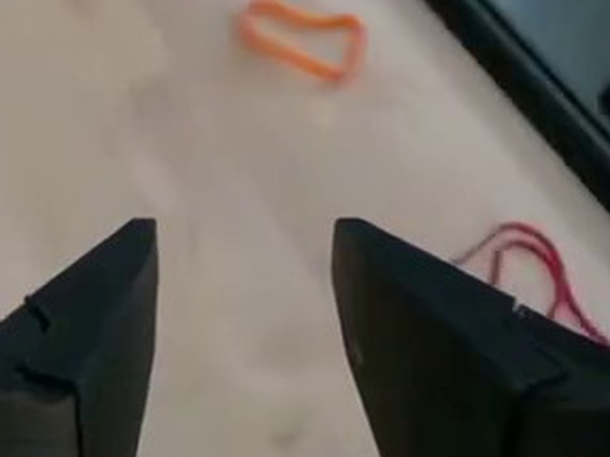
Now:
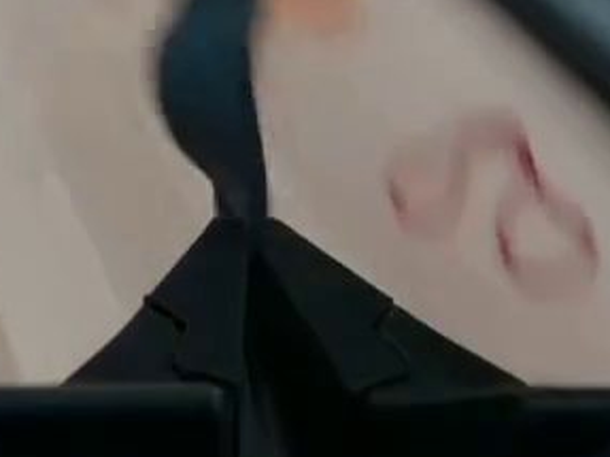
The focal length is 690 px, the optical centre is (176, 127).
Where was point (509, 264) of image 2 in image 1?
hidden
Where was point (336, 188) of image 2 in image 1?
hidden
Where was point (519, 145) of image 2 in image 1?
[552, 263]
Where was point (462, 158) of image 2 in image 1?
[495, 273]
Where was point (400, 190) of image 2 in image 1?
hidden
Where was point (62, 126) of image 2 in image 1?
[26, 183]
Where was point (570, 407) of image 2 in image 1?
on the gripper
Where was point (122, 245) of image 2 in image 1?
hidden
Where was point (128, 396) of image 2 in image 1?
on the gripper
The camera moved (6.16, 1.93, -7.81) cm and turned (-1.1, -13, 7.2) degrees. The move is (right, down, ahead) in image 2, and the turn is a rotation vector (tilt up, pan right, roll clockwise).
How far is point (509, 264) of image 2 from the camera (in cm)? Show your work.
In image 1: hidden, so can't triangulate
Depth by eye ≈ 28.8 cm
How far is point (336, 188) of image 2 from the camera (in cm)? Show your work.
In image 1: hidden, so can't triangulate
Depth by eye ≈ 31.3 cm
